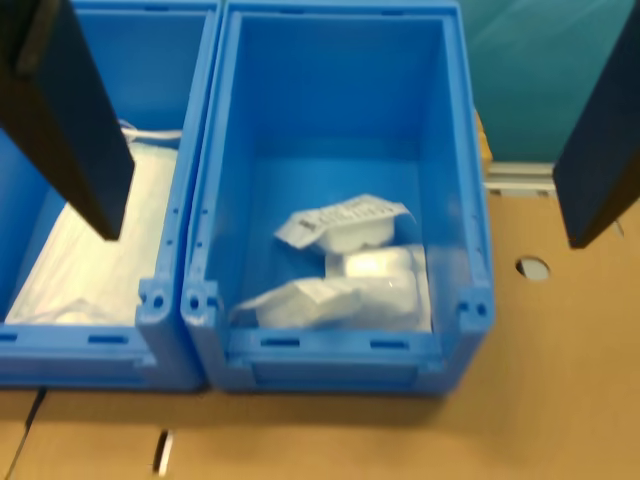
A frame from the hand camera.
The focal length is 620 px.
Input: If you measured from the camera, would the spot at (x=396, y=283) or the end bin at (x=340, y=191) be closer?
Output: the spot at (x=396, y=283)
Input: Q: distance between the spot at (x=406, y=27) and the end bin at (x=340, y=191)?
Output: about 5.1 in
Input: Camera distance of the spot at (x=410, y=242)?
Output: about 17.5 in
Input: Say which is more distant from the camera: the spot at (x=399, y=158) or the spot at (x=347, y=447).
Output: the spot at (x=399, y=158)
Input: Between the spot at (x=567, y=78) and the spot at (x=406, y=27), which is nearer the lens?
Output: the spot at (x=406, y=27)
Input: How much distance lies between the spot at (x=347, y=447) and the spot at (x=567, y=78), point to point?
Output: about 14.7 in
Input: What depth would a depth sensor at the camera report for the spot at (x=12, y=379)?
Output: about 14.3 in
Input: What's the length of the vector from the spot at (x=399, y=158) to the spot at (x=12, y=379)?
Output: about 12.2 in
